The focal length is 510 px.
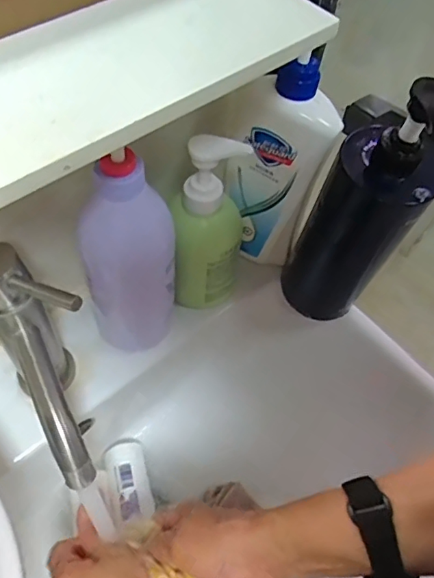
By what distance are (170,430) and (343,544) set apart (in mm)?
264

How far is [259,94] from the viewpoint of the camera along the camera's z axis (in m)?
0.443

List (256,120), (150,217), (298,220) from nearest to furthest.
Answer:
(150,217) → (256,120) → (298,220)

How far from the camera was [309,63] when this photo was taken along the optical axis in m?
0.417

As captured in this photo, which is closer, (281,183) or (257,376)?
(281,183)

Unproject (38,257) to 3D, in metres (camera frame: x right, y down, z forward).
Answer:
(-0.165, -0.029, 0.466)

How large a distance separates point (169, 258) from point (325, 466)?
0.939ft

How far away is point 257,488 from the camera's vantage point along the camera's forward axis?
57.0 centimetres

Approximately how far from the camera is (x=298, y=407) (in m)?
0.552

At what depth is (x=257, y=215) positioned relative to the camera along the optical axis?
540mm

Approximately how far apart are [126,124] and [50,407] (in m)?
0.216

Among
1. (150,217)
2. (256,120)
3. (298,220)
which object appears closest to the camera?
(150,217)

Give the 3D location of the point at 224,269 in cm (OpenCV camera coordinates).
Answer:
(0.7, -2.0, 50.7)

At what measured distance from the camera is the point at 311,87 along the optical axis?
43.1cm

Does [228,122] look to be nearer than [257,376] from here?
Yes

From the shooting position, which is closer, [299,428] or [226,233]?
[226,233]

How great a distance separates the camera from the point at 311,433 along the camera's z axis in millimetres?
548

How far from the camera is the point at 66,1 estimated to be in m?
0.296

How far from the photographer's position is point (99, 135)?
0.250 m

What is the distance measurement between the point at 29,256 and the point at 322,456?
14.02 inches

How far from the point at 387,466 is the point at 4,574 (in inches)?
14.31

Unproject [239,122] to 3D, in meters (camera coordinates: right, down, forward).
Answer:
(0.021, -0.155, 0.469)

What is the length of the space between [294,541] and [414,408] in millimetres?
220
